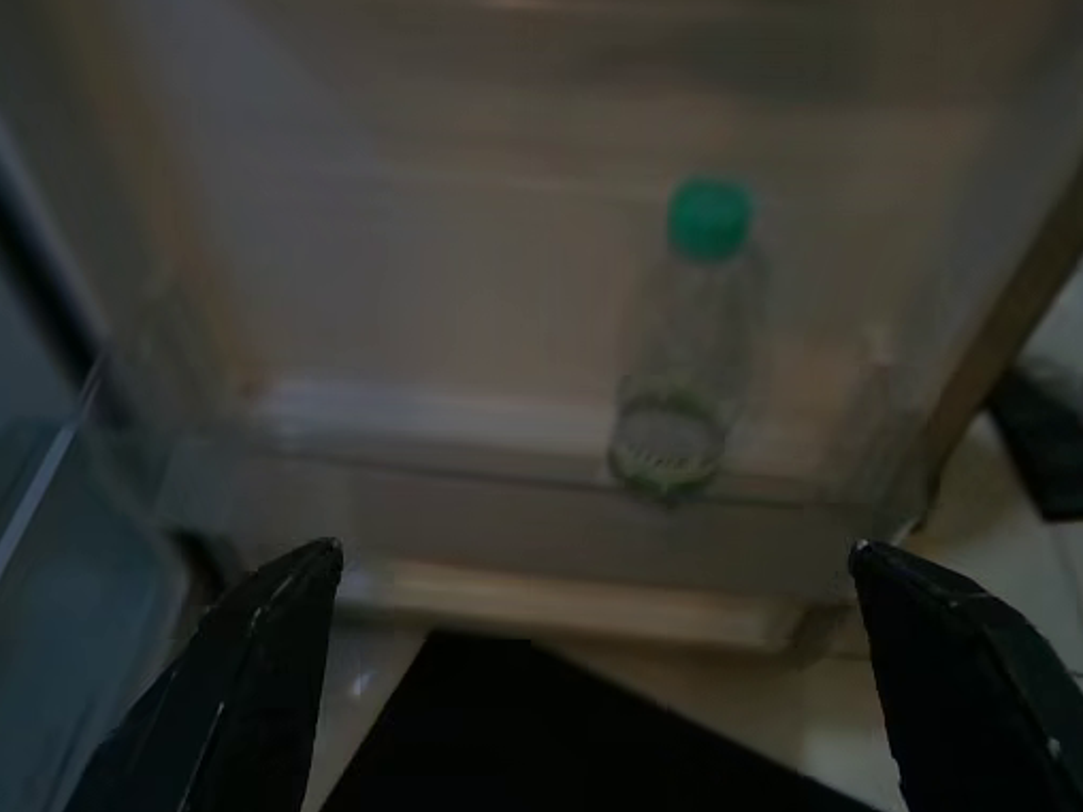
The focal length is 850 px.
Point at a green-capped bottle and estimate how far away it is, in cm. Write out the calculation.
Location: (683, 344)
Edge pixels: (634, 327), (752, 355)
Apparent size = sqrt((752 - 634)**2 + (355 - 327)**2) = 121 px
True size ~ 5.6 cm
Distance = focal length * true size / apparent size = 850 * 5.6 / 121 = 39.3 cm
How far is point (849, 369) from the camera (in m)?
0.458
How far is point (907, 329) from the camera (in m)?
0.422
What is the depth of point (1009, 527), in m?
0.878
